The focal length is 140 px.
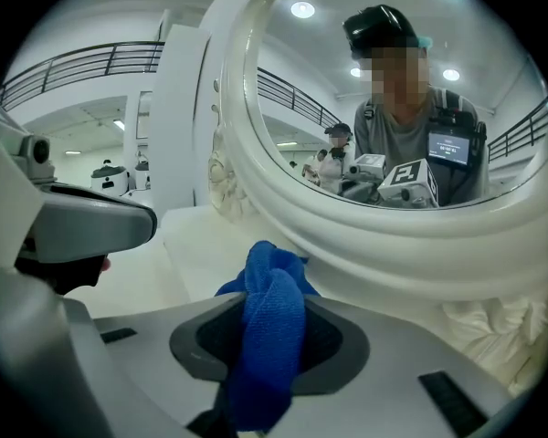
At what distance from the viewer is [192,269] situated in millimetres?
153

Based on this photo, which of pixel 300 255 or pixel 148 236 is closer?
pixel 148 236

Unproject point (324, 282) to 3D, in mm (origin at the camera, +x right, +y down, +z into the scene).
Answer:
(52, 65, 130)

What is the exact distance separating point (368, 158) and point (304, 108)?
14.899 feet

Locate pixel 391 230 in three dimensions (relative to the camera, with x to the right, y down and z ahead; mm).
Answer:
(72, 6, 70)

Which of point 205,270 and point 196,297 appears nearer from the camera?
point 196,297

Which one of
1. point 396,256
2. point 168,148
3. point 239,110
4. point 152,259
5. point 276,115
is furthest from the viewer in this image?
point 276,115

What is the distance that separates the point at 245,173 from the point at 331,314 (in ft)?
0.601

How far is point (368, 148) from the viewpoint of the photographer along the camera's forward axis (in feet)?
1.466

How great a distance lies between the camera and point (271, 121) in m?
3.257

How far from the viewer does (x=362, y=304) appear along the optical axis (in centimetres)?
10.0

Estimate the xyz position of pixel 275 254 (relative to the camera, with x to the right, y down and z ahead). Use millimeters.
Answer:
(1, 29, 112)

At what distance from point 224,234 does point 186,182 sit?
0.693 meters

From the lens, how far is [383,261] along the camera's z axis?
7.4 cm

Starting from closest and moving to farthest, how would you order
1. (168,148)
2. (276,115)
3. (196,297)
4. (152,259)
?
(196,297), (152,259), (168,148), (276,115)

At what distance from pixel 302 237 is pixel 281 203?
0.135 feet

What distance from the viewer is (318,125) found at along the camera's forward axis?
3.974 metres

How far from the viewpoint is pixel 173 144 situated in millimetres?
613

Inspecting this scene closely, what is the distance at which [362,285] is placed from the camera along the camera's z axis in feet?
0.312

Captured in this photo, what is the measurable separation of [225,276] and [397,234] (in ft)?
0.552

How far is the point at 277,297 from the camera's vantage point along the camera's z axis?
7.9cm

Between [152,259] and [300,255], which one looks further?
[152,259]

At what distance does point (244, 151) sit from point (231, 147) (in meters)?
0.038
